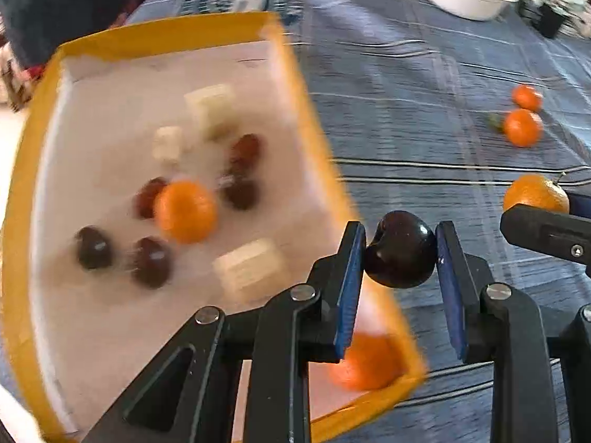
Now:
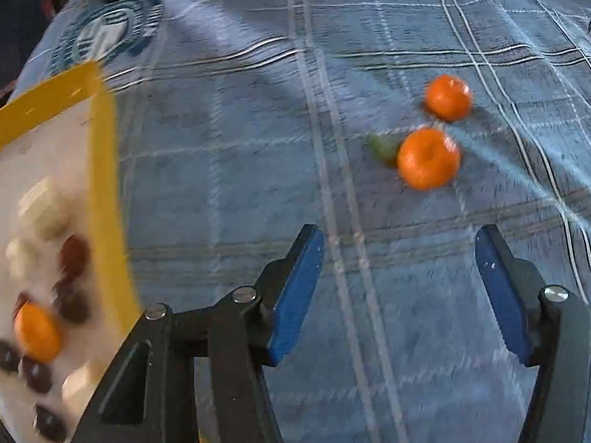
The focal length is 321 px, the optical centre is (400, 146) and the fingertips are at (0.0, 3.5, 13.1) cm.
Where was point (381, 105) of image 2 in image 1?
[490, 95]
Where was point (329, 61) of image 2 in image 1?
[455, 62]
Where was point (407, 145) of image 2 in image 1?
[513, 116]
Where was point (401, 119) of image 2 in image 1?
[502, 105]
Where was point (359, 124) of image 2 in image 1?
[476, 104]
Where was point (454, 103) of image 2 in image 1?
[531, 100]
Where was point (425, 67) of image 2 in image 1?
[507, 80]
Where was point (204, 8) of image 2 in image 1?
[349, 6]
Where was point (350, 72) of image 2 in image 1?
[467, 71]
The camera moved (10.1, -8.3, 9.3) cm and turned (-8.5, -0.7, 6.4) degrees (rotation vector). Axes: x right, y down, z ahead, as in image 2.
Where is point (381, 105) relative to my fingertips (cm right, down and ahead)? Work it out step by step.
Match in image 1: (490, 95)
Lens distortion: small
Without the rotation = (490, 95) rotated by (8.5, 0.7, -6.4) degrees = (489, 34)
Parallax in x = 489 - 381 = 108 px
Pixels from centre = 489 - 400 = 89 px
Depth = (focal length * move right - pixels from centre * move ahead) / parallax = (321 * 10.1 - 89 * 9.3) / 108 = (3242.1 - 827.7) / 108 = 2414.4 / 108 = 22.4 cm
Right of the camera = (x - centre x) * depth / focal length = (381 - 400) * 22.4 / 321 = -1.3 cm
Down from the camera = (y - centre y) * depth / focal length = (105 - 146) * 22.4 / 321 = -2.9 cm
From the fingertips = (right, down, depth) - fingertips = (-1.3, -2.9, 22.4) - (0.0, 3.5, 13.1) = (-1.3, -6.4, 9.3) cm
Between the fingers? no
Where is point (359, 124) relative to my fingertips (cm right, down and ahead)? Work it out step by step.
Match in image 1: (476, 104)
Lens distortion: small
Without the rotation = (476, 104) rotated by (8.5, 0.7, -6.4) degrees = (475, 45)
Parallax in x = 475 - 359 = 116 px
Pixels from centre = 475 - 400 = 75 px
Depth = (focal length * move right - pixels from centre * move ahead) / parallax = (321 * 10.1 - 75 * 9.3) / 116 = (3242.1 - 697.5) / 116 = 2544.6 / 116 = 21.9 cm
Right of the camera = (x - centre x) * depth / focal length = (359 - 400) * 21.9 / 321 = -2.8 cm
Down from the camera = (y - centre y) * depth / focal length = (124 - 146) * 21.9 / 321 = -1.5 cm
From the fingertips = (right, down, depth) - fingertips = (-2.8, -1.5, 21.9) - (0.0, 3.5, 13.1) = (-2.8, -5.0, 8.8) cm
Between the fingers? no
